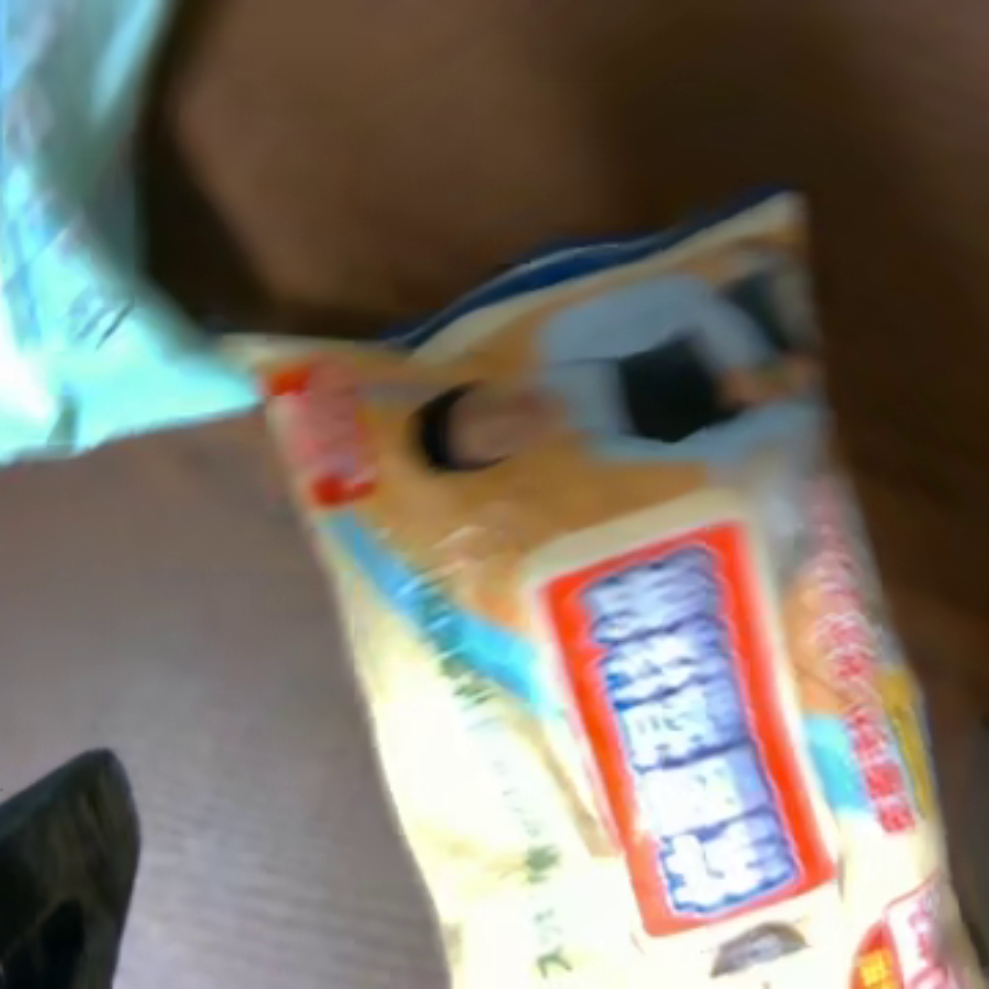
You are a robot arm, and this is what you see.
Determine the left-right offset of the packet @ [39, 358] from the fingertips. Answer in cm. Roughly is fine. Number only. Count right as positive.
Answer:
-9
whats the distance to the snack bag @ [504, 495] from the gripper fingers
Answer in cm. Roughly is fine. Number only.
Answer:
7
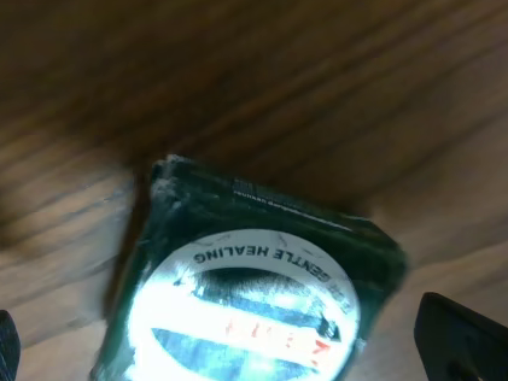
whats the distance to the packet @ [264, 275] from the gripper fingers
Answer in cm. Roughly is fine. Number only.
Answer:
2
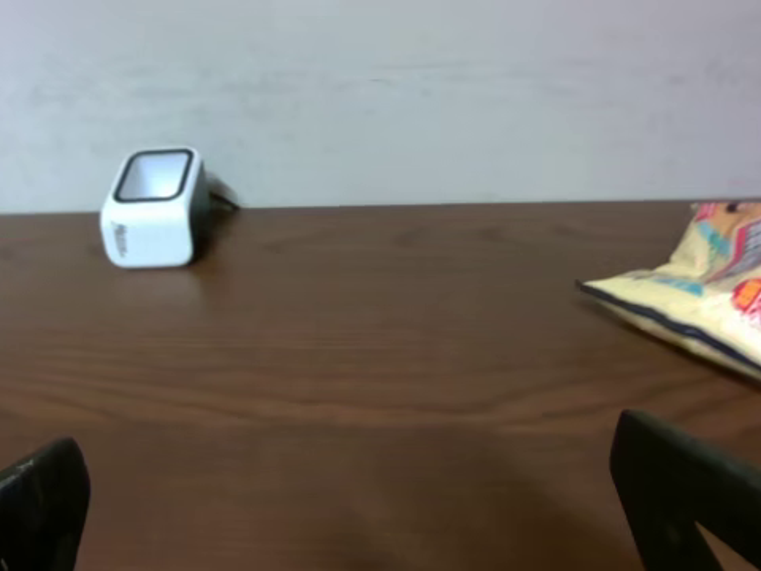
whats the distance to the yellow chip bag @ [760, 251] from the gripper fingers
Answer in cm. Roughly is fine. Number only.
Answer:
40
